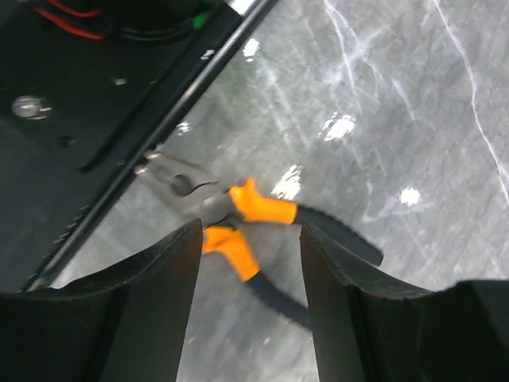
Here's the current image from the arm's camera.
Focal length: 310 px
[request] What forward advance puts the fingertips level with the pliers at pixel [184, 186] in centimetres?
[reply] 3.0 centimeters forward.
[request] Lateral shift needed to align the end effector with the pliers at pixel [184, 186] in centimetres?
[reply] For the pliers at pixel [184, 186]: 3.7 centimeters to the left.
